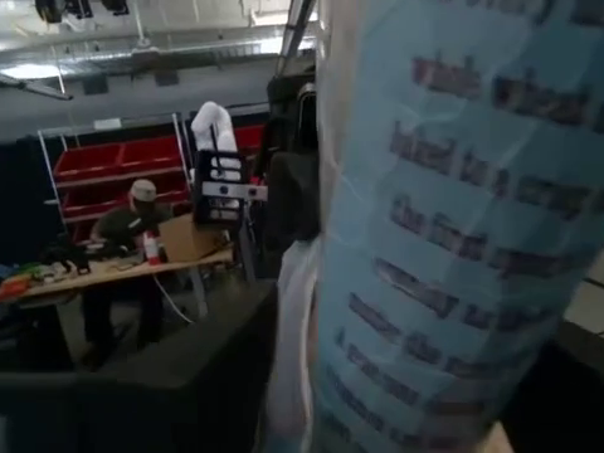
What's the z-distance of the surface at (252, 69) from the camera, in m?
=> 4.590 m.
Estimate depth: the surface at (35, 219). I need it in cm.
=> About 395.7 cm from the camera.
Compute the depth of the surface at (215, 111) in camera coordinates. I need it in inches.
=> Close to 96.9 in.
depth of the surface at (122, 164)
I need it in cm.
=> Depth: 401.1 cm.
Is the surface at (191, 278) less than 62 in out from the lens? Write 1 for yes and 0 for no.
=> 0
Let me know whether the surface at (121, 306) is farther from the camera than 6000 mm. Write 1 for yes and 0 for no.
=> 0
